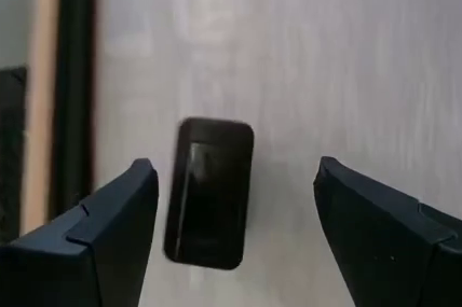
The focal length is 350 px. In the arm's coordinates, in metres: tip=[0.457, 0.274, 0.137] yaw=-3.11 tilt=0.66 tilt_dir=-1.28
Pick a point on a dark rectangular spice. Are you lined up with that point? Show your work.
Dark rectangular spice: pixel (209, 193)
Spot straight below the gripper: (243, 185)
Gap right in the picture ≈ -0.013 m
Gap up in the picture ≈ -0.003 m
Picture right, in the arm's axes = (cos(yaw), sin(yaw)) = (cos(-3.11), sin(-3.11)) = (-1.000, -0.032)
Picture up, in the arm's axes = (-sin(yaw), cos(yaw)) = (0.032, -1.000)
Move = gap right × picture right + gap up × picture up = -0.013 × (-1.000, -0.032) + (-0.003) × (0.032, -1.000) = (0.013, 0.003) m
New position = tip + move = (0.457, 0.274) + (0.013, 0.003) = (0.470, 0.277) m
Distance to move = √(0.013² + 0.003²) = 0.013 m
Lined up (within 0.02 m)? 0.013 < 0.02, so yes
